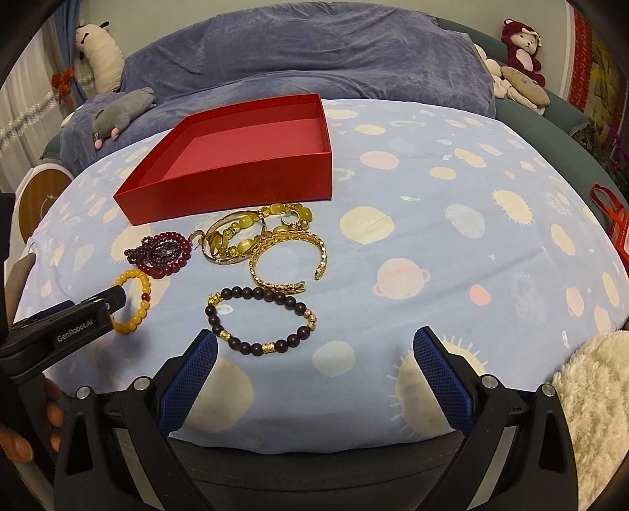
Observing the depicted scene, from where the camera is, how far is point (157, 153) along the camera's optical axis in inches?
10.59

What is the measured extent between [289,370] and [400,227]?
5.70 inches

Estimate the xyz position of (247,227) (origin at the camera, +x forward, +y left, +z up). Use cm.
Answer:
(21.2, 6.2, 3.3)

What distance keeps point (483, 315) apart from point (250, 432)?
17.1cm

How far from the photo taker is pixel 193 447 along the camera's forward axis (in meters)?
0.105

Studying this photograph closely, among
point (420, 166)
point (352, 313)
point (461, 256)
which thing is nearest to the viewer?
point (352, 313)

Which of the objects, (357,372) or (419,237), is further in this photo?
(419,237)

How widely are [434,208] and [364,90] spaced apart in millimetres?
842

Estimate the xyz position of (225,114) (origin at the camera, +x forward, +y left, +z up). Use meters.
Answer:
(0.345, 0.156, 0.261)

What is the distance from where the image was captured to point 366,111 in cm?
39.4

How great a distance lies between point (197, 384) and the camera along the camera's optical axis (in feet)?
0.289

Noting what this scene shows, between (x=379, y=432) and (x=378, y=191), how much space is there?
0.209m

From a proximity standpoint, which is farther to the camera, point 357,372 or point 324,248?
point 324,248

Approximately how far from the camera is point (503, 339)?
130 mm

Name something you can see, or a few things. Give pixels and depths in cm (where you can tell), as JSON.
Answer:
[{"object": "table", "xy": [433, 220], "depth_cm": 20.2}, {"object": "dark bead bracelet", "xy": [291, 303]}]

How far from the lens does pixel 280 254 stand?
190mm

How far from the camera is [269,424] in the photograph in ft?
0.377

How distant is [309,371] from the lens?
0.440 feet
